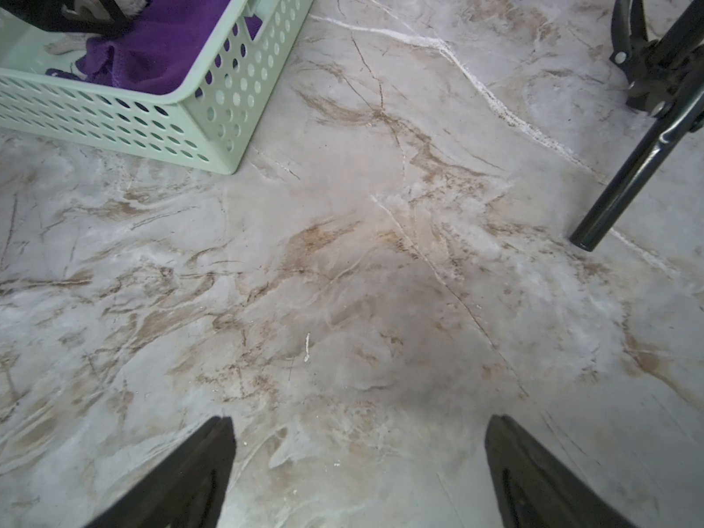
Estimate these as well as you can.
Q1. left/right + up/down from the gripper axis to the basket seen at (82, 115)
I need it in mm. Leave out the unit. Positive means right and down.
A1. [-207, -81]

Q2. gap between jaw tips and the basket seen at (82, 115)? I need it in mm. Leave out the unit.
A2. 282

